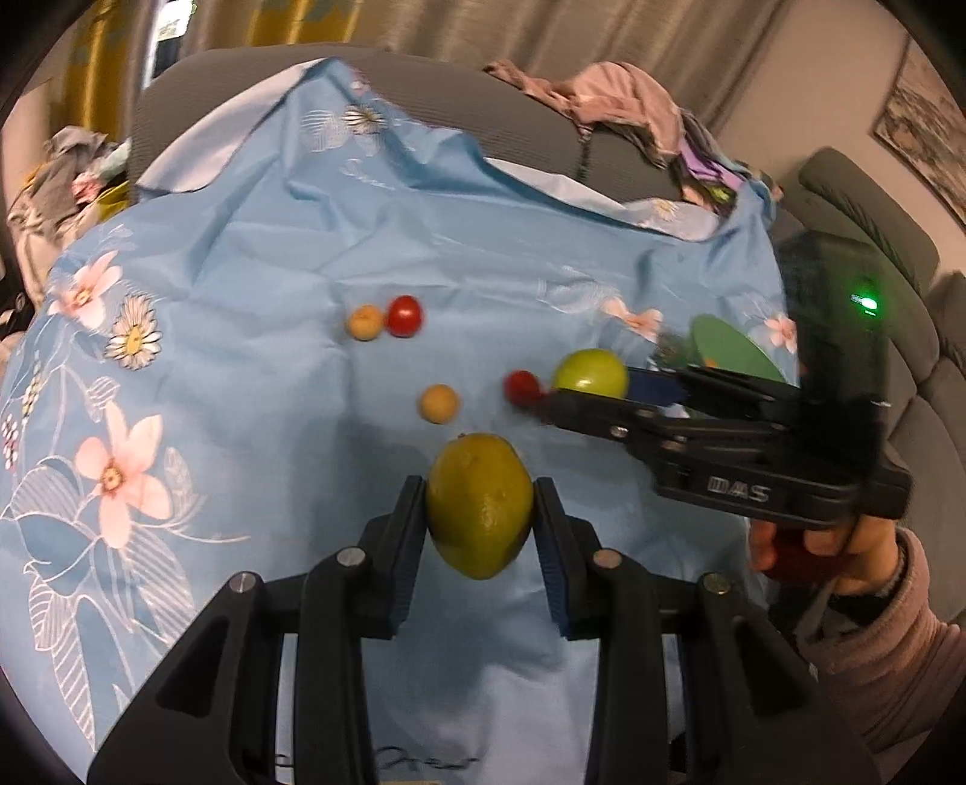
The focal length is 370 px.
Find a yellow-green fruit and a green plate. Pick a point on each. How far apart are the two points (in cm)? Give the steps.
Yellow-green fruit: pixel (477, 489), depth ≈ 9.8 cm
Green plate: pixel (722, 347), depth ≈ 39.3 cm
Difference in the image plane ≈ 31.2 cm
Depth difference = 39.3 − 9.8 = 29.5 cm
Distance = √(difference in the image plane² + depth difference²) = √(31.2² + 29.5²) = 42.9 cm
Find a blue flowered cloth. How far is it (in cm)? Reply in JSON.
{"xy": [196, 421], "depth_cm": 17.8}
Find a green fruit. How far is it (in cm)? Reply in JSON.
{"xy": [598, 372], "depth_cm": 17.6}
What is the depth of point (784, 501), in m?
0.089
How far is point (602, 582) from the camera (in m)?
0.070
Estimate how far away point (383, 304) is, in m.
0.283
